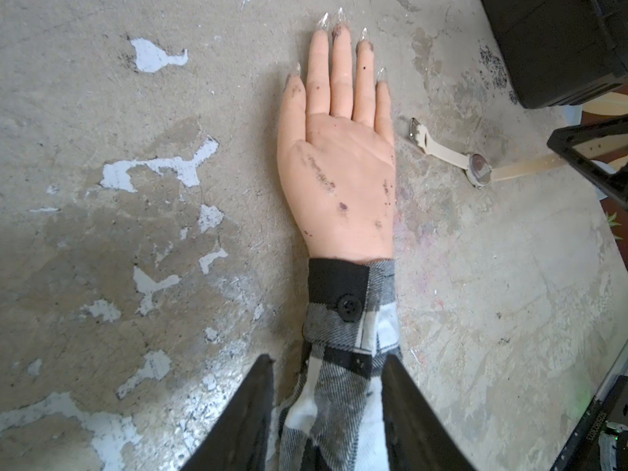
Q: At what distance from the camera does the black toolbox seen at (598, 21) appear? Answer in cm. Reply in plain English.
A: It's 29.2 cm away.
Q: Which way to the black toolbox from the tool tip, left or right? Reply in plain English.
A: Should be right.
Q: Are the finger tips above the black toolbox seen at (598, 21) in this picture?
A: No.
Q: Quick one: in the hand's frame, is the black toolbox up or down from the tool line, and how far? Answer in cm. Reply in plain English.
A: Shift 11.5 cm up to line up.
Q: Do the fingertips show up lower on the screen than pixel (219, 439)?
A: No.
